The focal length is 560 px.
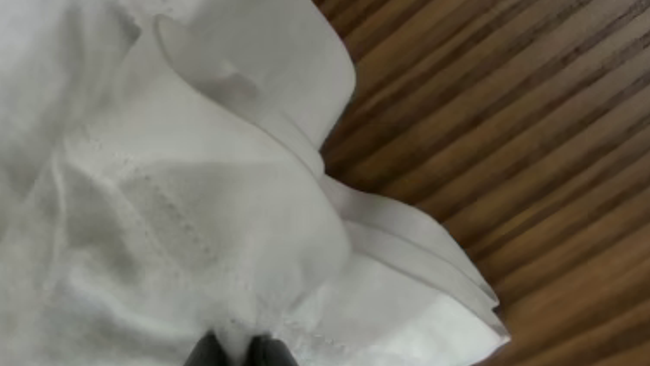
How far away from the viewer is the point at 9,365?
0.135m

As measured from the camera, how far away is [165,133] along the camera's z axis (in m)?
0.115

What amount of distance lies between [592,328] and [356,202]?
0.244 feet

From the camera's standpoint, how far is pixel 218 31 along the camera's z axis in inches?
4.27

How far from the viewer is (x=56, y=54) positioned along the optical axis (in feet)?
0.349

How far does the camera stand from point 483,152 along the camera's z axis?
5.06 inches

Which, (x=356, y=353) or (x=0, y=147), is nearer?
(x=0, y=147)

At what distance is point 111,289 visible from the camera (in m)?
0.128

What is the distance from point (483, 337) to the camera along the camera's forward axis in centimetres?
14.3

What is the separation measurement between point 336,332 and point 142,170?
2.31 inches

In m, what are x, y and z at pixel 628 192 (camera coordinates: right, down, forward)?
(0.068, 0.002, 0.137)

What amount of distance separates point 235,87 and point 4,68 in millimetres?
48

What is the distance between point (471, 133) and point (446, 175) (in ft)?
0.035

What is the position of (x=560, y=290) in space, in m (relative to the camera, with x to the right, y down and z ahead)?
(0.058, 0.027, 0.149)

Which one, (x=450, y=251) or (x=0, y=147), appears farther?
(x=450, y=251)

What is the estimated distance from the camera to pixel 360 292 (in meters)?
0.131

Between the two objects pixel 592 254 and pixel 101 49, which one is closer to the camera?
pixel 101 49

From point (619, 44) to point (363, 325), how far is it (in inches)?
3.17

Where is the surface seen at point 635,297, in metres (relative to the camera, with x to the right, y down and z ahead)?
(0.076, 0.028, 0.152)

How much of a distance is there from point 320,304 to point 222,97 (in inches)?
2.06

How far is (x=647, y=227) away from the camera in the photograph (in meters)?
0.142
